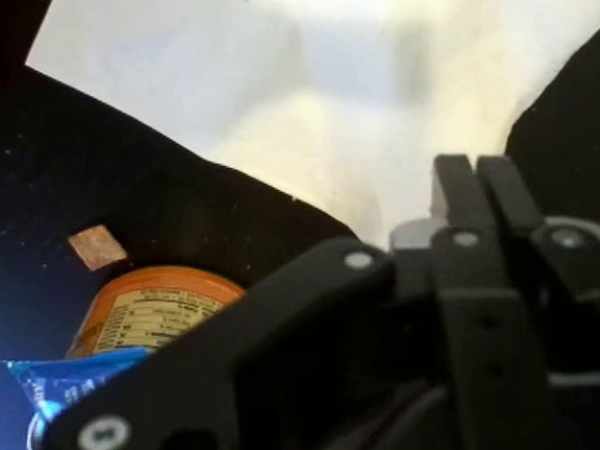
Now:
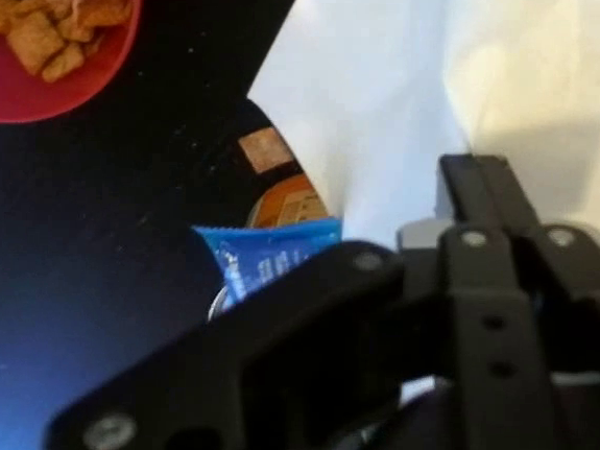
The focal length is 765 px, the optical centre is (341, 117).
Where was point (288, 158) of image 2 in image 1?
[120, 255]
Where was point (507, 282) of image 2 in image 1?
on the gripper
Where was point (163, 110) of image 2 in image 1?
out of view
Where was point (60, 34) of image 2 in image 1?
out of view
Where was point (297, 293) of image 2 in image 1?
on the gripper
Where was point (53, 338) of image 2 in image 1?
out of view
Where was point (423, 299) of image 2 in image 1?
on the gripper
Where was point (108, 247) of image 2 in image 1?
out of view
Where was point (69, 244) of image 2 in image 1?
out of view
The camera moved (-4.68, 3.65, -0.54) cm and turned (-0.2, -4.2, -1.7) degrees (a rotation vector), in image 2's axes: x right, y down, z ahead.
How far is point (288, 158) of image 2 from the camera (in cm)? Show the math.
In image 1: (120, 255)
Lens distortion: small
Without the rotation = (120, 255) rotated by (0.2, 4.2, 1.7) degrees = (176, 244)
Shift in x = 176 - 288 = -112 px
Pixels from centre = 176 - 341 = -165 px
Depth = (focal length × move right - pixels from centre × move ahead) / shift = (765 × (-4.68) - (-165) × (-0.54)) / (-112) = (-3580.2 - 89.1) / (-112) = -3669.3 / (-112) = 32.8 cm
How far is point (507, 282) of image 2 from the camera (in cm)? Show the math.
In image 1: it moves with the camera, so can't triangulate
Estimated depth ≈ 11.3 cm
